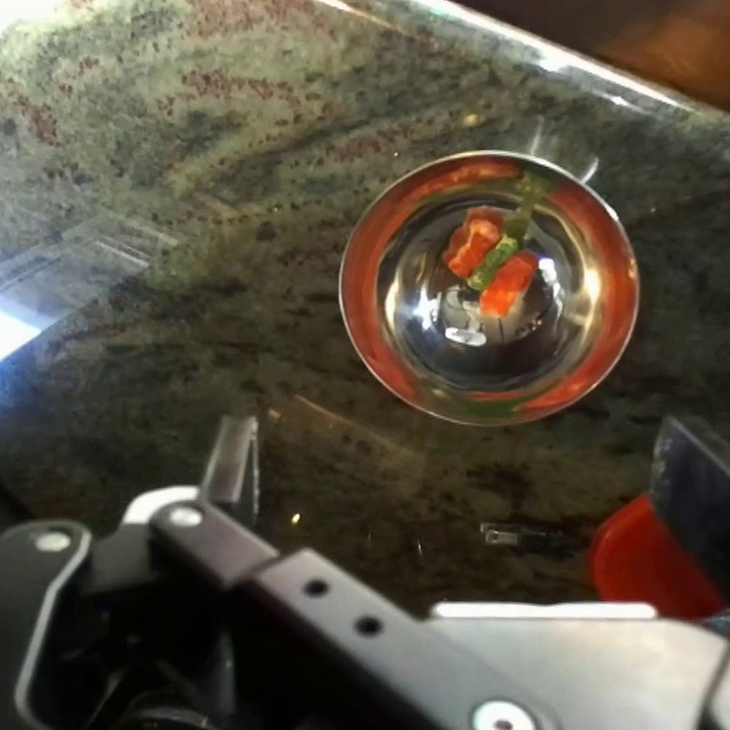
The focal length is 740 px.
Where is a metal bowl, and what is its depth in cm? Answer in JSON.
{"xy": [488, 371], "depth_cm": 34.5}
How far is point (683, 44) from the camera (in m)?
1.068
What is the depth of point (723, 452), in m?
0.137
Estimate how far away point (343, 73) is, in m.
0.346
